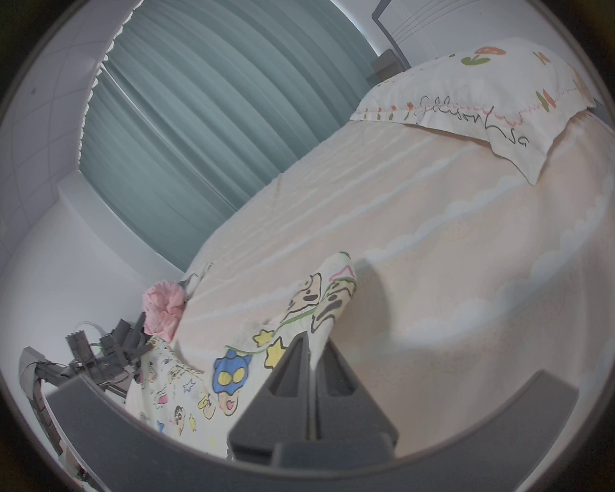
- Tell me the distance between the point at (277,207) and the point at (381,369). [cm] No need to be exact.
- 44 cm
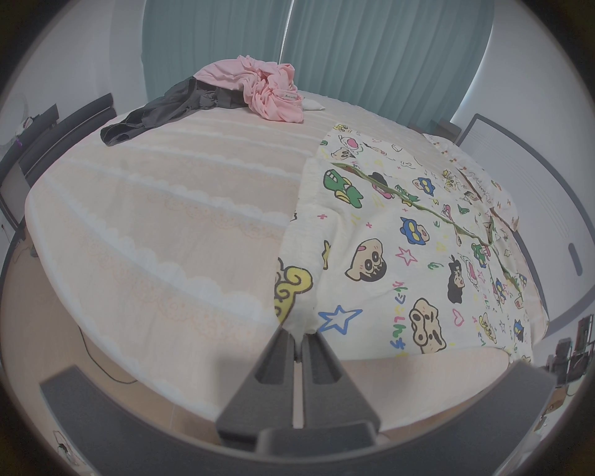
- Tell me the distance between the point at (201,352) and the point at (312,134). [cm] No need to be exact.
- 37 cm
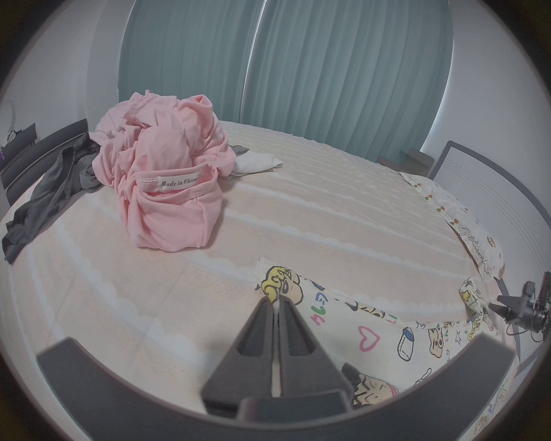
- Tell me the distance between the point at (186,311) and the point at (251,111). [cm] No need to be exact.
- 134 cm
